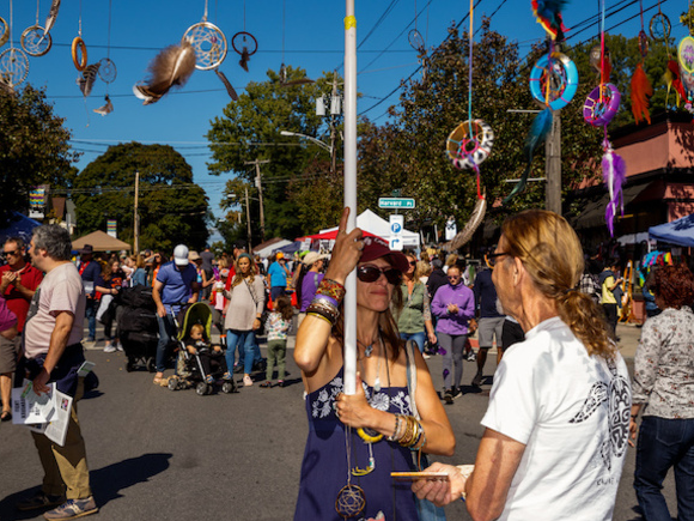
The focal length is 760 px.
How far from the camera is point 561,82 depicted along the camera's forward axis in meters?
10.7

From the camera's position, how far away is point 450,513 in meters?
5.56

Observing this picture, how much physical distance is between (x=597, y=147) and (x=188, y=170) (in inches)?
2450

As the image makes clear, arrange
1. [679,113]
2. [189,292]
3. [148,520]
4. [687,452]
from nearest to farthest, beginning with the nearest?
[687,452] < [148,520] < [189,292] < [679,113]

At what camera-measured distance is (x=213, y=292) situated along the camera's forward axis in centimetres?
1570

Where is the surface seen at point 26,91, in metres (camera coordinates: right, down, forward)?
(-13.11, -6.92, 31.33)

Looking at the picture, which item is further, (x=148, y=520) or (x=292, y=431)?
(x=292, y=431)

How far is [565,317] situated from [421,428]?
65 cm

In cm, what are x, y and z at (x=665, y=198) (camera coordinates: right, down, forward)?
(847, -165, 1982)

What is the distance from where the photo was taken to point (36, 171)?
28071 mm

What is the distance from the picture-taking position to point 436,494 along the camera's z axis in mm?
2144

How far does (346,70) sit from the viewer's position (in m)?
2.45

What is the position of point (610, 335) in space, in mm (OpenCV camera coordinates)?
(761, 217, 2163)

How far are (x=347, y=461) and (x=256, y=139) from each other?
34.9 m

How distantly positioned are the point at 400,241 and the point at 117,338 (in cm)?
704

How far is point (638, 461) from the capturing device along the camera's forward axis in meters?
4.12

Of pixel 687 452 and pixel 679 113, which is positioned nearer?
pixel 687 452

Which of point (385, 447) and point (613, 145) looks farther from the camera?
point (613, 145)

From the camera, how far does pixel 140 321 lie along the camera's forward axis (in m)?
12.1

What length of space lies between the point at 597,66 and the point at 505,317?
557cm

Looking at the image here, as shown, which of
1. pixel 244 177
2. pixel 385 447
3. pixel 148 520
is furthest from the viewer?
pixel 244 177

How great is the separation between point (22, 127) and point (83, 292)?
23.6 m

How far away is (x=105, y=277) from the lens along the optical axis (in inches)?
619
